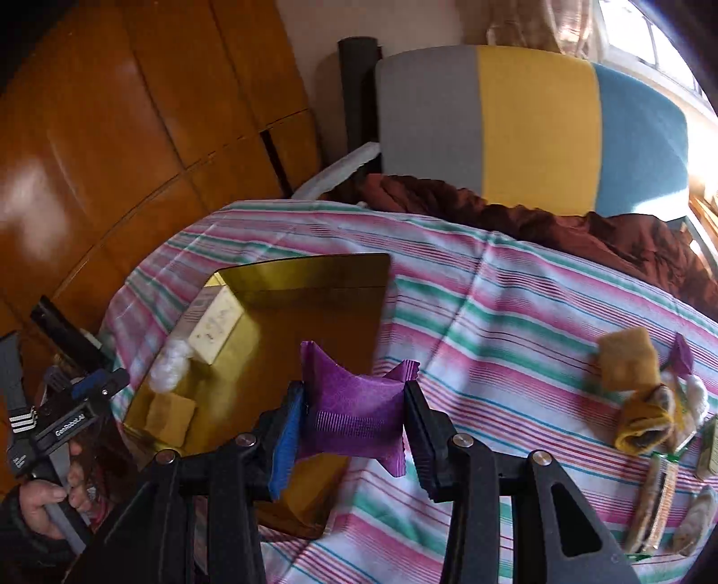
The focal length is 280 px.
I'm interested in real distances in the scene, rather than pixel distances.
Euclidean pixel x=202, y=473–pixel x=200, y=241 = 0.70 m
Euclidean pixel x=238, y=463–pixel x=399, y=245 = 0.37 m
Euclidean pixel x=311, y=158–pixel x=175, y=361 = 1.28 m
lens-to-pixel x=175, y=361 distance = 0.26 m
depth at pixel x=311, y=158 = 1.22 m
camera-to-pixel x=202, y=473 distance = 0.06 m
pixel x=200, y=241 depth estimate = 0.62 m
